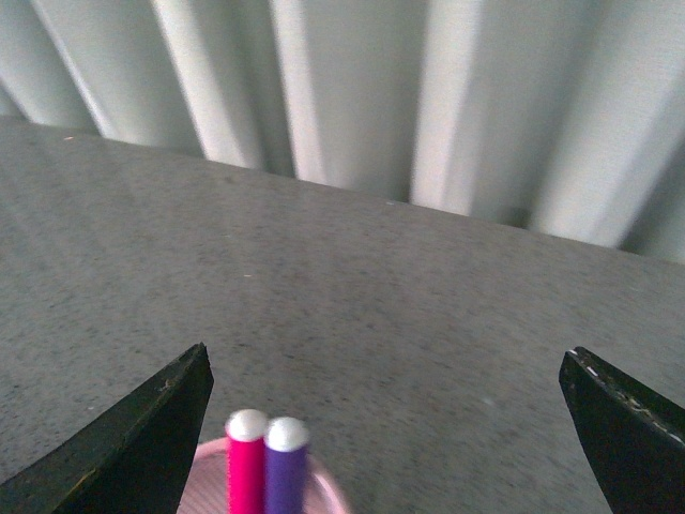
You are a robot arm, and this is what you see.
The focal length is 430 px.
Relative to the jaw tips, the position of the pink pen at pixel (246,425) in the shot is lower.
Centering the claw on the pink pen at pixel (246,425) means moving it 43 millimeters left and 57 millimeters down.
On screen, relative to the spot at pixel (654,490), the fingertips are higher.
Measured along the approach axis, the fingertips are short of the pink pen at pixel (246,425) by 27 millimeters.
